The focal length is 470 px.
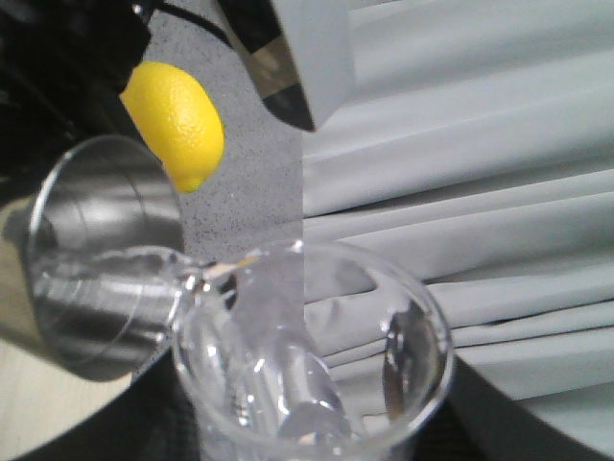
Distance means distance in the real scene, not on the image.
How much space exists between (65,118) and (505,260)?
56.6cm

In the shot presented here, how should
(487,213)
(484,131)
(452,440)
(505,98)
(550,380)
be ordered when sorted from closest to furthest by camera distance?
(452,440) < (550,380) < (487,213) < (484,131) < (505,98)

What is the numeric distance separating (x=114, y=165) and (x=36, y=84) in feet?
0.132

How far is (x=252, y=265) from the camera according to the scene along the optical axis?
9.8 cm

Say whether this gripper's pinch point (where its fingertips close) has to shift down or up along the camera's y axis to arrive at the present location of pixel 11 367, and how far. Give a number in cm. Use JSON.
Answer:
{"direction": "down", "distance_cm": 3.7}

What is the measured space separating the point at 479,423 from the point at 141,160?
7.7cm

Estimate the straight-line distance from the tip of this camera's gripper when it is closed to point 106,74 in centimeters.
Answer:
9.0

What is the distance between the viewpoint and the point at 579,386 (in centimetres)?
49.9

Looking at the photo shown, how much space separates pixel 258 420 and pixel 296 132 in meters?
0.654

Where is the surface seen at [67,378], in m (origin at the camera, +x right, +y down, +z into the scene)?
(-0.129, 0.084, 0.252)

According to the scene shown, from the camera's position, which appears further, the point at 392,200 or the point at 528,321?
the point at 392,200

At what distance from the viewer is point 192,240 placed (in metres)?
0.414

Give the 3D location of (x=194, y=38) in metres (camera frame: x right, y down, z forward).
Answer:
(-0.117, -0.182, 0.476)

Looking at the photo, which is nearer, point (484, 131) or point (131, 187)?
point (131, 187)

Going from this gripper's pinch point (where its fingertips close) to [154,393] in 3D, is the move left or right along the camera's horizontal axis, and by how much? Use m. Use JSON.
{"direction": "left", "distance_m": 0.026}

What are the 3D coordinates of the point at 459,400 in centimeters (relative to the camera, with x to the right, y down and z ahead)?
(2.3, 2.8, 7.4)

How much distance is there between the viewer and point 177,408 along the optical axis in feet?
0.246

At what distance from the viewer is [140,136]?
0.527 ft

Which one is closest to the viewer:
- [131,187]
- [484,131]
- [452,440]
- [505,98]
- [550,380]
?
[452,440]

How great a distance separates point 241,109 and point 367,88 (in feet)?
0.914

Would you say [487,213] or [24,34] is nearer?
[24,34]

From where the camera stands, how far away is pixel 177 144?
11.33 inches

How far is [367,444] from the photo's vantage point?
0.272 ft

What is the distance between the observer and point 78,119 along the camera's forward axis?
4.79 inches

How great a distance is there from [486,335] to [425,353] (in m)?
0.486

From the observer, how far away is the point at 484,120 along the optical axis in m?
0.635

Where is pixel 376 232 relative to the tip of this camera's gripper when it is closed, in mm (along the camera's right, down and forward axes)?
(88, -15, 511)
